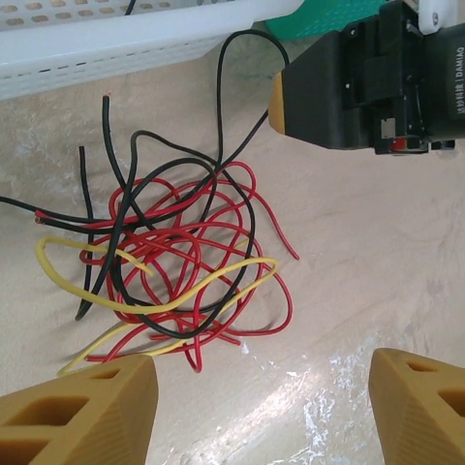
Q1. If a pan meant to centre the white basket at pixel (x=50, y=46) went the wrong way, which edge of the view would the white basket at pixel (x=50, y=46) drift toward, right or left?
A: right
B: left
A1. B

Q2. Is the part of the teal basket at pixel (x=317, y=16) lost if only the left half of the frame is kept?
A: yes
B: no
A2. A

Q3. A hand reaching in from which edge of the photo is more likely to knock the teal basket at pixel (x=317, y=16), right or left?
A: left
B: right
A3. B

